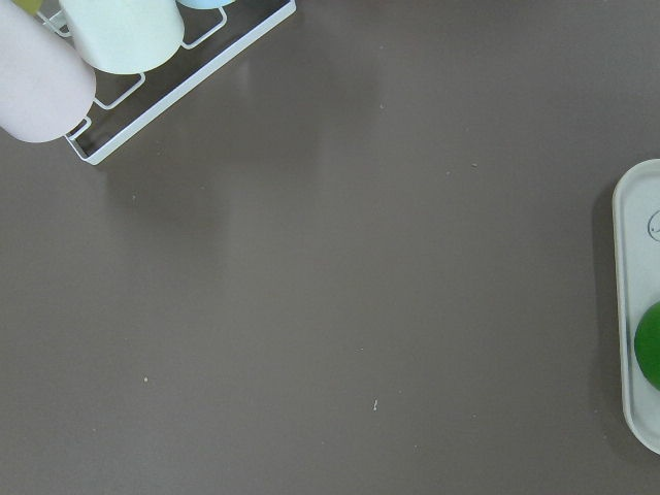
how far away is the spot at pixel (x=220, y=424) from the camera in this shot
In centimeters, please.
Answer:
38.2
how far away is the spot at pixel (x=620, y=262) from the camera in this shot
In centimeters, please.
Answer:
36.3
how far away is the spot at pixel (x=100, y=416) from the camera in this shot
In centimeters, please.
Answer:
39.1
